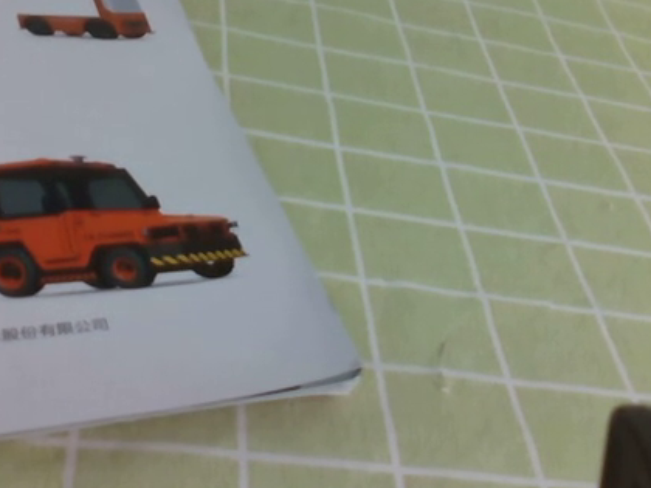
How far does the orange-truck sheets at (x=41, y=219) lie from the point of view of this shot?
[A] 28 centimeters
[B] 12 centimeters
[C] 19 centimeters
A
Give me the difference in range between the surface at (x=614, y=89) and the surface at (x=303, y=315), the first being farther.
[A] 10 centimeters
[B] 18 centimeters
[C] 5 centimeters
B
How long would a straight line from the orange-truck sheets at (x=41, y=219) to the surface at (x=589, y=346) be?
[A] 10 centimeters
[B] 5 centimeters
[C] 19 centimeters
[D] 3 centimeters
C
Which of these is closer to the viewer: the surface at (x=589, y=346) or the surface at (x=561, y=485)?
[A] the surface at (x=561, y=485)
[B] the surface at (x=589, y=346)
A
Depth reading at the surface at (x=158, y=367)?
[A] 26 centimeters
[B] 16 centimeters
A
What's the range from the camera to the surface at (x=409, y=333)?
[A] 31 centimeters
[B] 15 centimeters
A
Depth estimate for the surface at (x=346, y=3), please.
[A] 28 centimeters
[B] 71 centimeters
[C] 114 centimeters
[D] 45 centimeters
D
